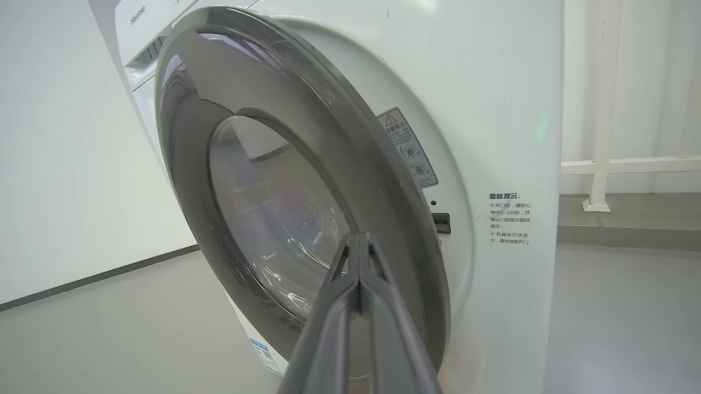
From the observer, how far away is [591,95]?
0.83m

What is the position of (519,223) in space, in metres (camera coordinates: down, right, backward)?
(0.023, 0.139, -0.217)

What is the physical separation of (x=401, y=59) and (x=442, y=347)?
8.77 inches

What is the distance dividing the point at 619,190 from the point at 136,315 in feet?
6.31

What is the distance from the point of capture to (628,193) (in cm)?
93.2

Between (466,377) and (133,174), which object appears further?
(133,174)

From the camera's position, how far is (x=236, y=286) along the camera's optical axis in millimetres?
470

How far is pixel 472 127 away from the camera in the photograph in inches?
8.19

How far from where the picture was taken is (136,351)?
34.80 inches

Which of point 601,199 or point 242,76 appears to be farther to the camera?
point 601,199

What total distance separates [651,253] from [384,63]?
105.6 centimetres

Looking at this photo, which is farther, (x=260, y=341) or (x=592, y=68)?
(x=592, y=68)

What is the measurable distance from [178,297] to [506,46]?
137.2cm

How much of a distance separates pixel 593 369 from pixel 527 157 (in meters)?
0.62

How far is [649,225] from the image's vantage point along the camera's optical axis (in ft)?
2.54

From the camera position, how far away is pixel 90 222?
130.4 cm

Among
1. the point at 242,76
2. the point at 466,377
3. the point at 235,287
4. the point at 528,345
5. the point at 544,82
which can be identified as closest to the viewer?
the point at 544,82

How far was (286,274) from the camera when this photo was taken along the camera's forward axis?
0.45 metres

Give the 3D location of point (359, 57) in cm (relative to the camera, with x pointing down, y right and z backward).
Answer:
(-12.4, 1.0, -24.2)

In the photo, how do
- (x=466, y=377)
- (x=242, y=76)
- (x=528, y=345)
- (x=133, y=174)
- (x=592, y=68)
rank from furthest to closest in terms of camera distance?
1. (x=133, y=174)
2. (x=592, y=68)
3. (x=466, y=377)
4. (x=528, y=345)
5. (x=242, y=76)

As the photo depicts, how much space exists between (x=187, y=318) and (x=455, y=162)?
1.14 metres

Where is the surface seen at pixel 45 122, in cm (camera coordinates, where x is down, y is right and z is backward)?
(-32.4, -134.3, -113.4)

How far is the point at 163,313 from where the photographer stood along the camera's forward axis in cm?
104.8
